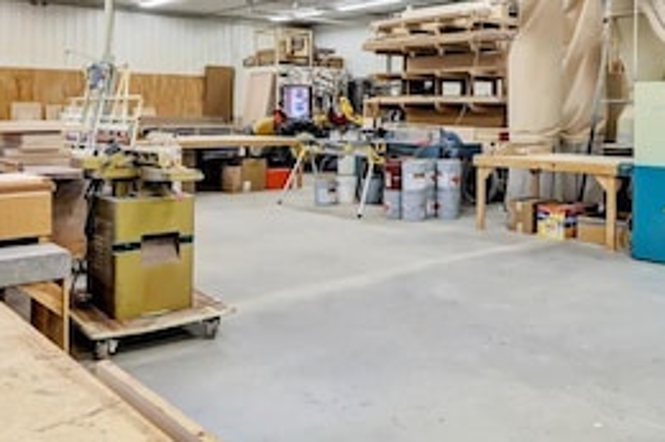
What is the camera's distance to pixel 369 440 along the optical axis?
2.80m

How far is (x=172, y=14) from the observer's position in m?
17.5

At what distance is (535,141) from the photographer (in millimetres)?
6951

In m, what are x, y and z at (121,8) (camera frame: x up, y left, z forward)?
(4.74, 4.41, 16.79)

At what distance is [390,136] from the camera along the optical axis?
355 inches

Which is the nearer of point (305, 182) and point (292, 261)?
point (292, 261)

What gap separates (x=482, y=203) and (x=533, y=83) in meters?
1.34

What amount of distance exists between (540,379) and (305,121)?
27.0 ft

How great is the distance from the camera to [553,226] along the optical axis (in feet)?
21.6

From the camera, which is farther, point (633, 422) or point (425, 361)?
point (425, 361)

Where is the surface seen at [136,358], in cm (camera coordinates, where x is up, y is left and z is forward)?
(-63, 87, 387)

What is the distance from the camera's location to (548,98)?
6.82 m

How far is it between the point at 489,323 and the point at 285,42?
35.4 feet

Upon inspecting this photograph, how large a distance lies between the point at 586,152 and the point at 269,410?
190 inches

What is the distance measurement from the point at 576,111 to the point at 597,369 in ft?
13.8

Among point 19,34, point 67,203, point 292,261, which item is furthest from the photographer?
point 19,34

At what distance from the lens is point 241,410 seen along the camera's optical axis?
3171 millimetres

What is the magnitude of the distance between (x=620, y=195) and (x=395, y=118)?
4398mm

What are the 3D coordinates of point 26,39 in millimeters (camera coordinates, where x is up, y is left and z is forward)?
(3809, 5951, 16128)

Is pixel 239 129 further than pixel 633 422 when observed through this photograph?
Yes

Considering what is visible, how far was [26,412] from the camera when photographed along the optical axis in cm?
113

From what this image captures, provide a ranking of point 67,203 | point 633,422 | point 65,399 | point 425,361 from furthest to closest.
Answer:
point 67,203, point 425,361, point 633,422, point 65,399

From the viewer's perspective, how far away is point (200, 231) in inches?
298
